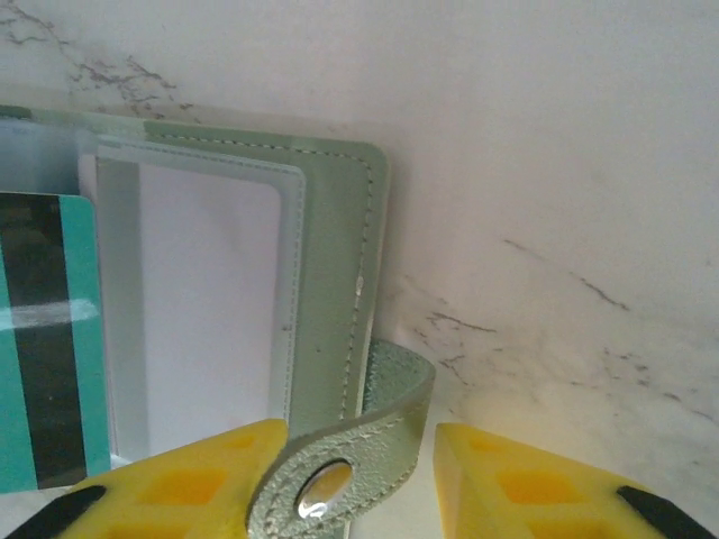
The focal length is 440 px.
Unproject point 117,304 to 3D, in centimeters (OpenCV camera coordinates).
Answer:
(-6.1, 0.8, 11.1)

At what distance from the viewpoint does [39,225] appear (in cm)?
10.2

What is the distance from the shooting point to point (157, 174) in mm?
99

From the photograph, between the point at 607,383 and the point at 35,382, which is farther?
the point at 35,382

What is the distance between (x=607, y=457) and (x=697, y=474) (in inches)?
0.58

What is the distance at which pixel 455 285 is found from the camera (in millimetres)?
90

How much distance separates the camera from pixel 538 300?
0.085 metres

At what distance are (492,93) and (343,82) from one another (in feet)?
0.096

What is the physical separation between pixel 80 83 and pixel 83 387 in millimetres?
80

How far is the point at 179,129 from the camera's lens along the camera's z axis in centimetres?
9.9

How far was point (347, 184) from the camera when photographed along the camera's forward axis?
88 mm

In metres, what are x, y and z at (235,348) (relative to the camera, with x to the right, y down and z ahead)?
(-0.029, 0.018, 0.103)

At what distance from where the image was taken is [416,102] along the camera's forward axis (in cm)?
8.5

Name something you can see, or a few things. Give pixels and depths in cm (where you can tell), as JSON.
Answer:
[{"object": "striped teal card", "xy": [45, 348], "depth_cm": 11.2}, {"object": "green closing strap", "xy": [376, 410]}]

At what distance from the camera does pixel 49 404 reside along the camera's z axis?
0.383 feet

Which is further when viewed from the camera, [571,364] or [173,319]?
[173,319]

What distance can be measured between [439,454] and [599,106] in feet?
0.231
